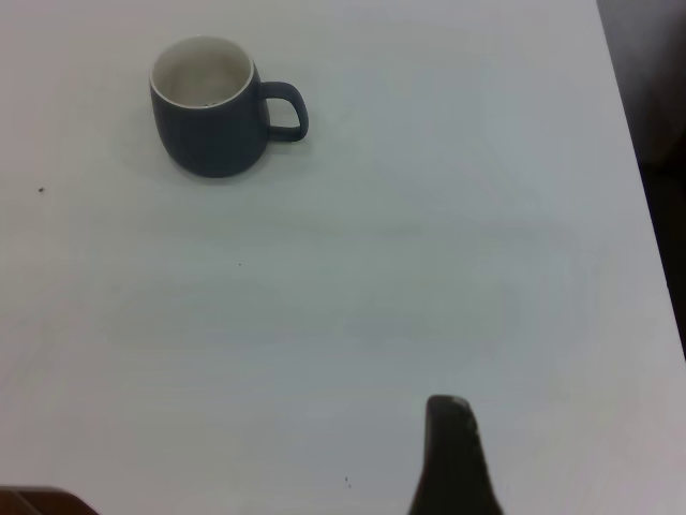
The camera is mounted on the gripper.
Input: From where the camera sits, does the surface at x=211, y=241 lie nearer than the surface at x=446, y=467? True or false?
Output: False
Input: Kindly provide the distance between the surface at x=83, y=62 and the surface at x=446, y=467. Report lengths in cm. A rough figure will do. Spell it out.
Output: Sixty-four centimetres
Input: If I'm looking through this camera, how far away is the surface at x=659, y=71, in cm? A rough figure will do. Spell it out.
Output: One hundred four centimetres
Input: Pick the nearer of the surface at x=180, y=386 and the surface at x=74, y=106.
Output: The surface at x=180, y=386
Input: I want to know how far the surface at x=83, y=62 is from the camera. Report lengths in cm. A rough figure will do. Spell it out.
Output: Sixty-four centimetres
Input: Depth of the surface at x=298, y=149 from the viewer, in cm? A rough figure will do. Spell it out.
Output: Fifty-nine centimetres
